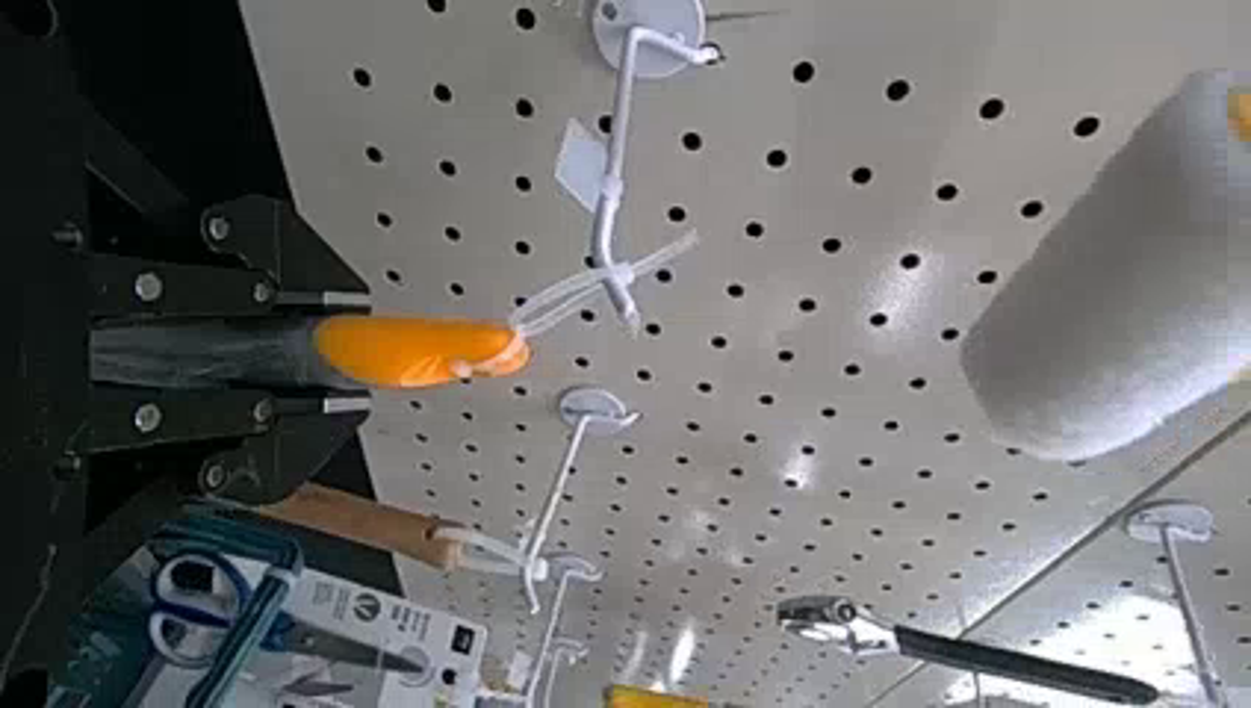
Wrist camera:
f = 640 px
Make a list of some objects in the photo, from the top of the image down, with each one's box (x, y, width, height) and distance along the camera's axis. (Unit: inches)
- white paint roller: [962, 71, 289, 389]; 4.4 in
- white metal hook: [522, 389, 118, 225]; 12.2 in
- wooden handle: [257, 484, 203, 85]; 10.1 in
- white metal hook: [1124, 502, 103, 206]; 11.8 in
- white metal hook: [543, 637, 47, 71]; 21.2 in

